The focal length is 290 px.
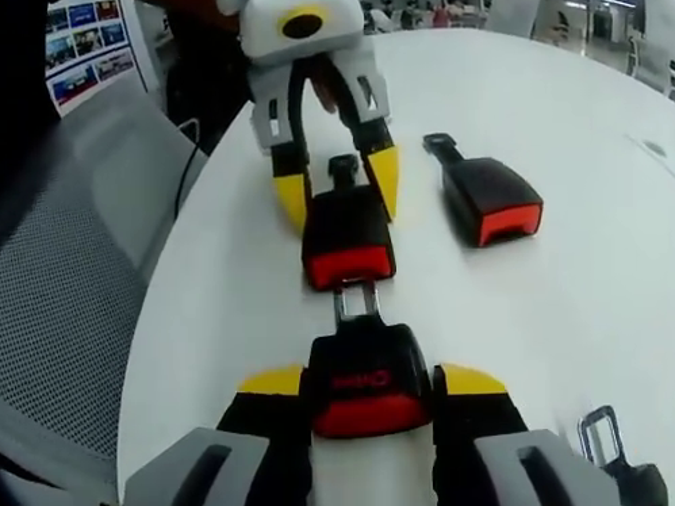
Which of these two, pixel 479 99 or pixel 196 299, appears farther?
pixel 479 99

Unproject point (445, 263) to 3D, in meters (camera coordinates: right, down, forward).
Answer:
(0.065, 0.006, 0.163)

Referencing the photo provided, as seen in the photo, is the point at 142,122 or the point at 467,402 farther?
the point at 142,122

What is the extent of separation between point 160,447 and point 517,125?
444 millimetres

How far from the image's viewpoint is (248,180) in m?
0.295

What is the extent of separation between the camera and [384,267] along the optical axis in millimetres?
154

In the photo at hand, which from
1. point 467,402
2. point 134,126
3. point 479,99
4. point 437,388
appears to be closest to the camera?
point 467,402

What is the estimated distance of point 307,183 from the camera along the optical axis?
0.641 ft

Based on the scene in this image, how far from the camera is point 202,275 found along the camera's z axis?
20.7 centimetres

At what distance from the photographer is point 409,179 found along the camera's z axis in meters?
0.229

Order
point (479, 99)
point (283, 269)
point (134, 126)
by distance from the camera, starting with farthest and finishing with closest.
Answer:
1. point (479, 99)
2. point (134, 126)
3. point (283, 269)

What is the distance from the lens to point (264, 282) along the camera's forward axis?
188 mm

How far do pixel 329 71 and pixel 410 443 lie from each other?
227 millimetres

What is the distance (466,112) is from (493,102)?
0.070m

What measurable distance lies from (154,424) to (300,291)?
13.4cm

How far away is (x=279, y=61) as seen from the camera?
0.154m

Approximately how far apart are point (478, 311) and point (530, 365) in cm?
4.2

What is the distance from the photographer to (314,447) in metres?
0.109

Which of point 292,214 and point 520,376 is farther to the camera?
point 292,214

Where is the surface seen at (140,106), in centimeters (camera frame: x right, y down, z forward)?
(-28.4, -20.1, 29.1)

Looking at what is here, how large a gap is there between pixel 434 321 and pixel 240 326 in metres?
0.115

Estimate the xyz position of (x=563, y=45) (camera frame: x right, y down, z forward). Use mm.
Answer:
(3476, -3296, 2474)

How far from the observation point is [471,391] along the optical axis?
3.15 inches
